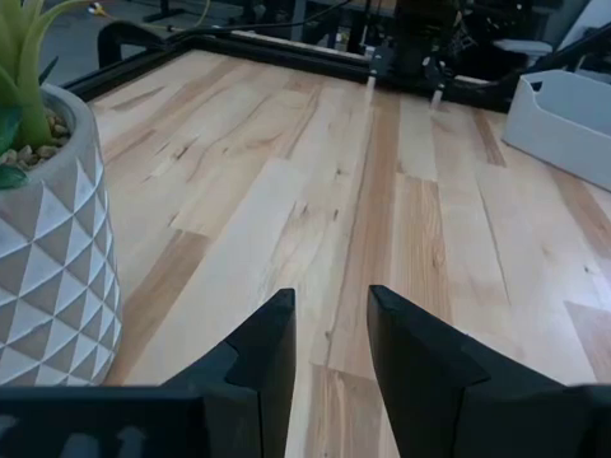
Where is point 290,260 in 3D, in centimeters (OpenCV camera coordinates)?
(-1.1, 2.3, 30.5)

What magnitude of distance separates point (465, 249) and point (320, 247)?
126 mm

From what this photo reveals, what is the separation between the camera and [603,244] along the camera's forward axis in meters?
0.393

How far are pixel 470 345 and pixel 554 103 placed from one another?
669 millimetres

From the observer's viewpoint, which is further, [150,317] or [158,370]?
[150,317]

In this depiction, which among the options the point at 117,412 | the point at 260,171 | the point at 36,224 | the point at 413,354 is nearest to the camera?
the point at 117,412

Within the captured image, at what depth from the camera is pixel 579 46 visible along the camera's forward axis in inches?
24.10

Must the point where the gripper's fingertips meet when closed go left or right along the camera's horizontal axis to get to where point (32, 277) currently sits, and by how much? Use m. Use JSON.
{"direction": "left", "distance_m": 0.097}

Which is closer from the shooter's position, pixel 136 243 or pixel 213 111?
pixel 136 243

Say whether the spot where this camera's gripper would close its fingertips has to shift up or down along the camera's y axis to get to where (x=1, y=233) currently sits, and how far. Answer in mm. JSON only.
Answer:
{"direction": "up", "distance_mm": 19}

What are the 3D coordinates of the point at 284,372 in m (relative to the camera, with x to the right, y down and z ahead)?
(-0.004, 0.027, 0.078)

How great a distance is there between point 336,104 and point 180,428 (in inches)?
23.26

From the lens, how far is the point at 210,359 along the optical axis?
66 mm

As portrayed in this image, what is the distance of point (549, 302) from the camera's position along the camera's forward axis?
0.313m

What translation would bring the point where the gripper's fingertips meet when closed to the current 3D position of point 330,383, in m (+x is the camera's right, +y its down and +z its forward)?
(0.007, 0.065, 0.117)

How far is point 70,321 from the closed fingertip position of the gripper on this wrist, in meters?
0.112

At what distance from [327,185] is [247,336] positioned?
337mm

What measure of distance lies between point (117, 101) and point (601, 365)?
1.736 feet

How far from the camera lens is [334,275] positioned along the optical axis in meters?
0.300

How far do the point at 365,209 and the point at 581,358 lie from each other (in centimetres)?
19.3

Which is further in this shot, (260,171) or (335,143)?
(335,143)

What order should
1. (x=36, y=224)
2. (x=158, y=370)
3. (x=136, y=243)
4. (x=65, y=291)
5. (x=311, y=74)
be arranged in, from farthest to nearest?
1. (x=311, y=74)
2. (x=136, y=243)
3. (x=158, y=370)
4. (x=65, y=291)
5. (x=36, y=224)

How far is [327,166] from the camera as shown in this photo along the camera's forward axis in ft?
1.431

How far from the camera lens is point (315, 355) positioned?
0.791ft

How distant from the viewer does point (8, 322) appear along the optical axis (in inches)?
5.21

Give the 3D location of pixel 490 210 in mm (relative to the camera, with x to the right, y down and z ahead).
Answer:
(183, -18, 414)

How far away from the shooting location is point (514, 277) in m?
0.331
